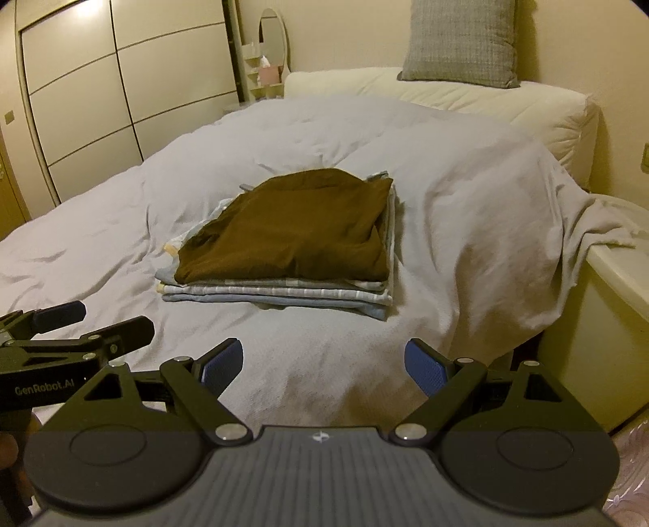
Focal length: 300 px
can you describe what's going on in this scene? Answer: it's a bedroom with a bed covered in pale, slightly wrinkled bedding, and a neat stack of folded fabric sits on top with a brown piece uppermost. behind it there's a cream headboard with a grey cushion on it, plus a white wardrobe and a small oval mirror. black gripper parts with blue tips show along the bottom of the view.
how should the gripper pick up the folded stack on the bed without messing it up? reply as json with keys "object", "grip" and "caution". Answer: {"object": "stack of folded fabric", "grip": "slide one jaw under the bottom layer and close gently over the whole stack", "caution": "keep it level and move slowly so the layers don't slip or unfold"}
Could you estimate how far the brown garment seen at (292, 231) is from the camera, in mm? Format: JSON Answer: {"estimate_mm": 326}
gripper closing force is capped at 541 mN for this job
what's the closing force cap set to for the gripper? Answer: the closing force is capped at 541 mN.
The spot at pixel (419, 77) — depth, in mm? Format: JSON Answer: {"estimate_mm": 785}
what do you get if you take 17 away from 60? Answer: 43
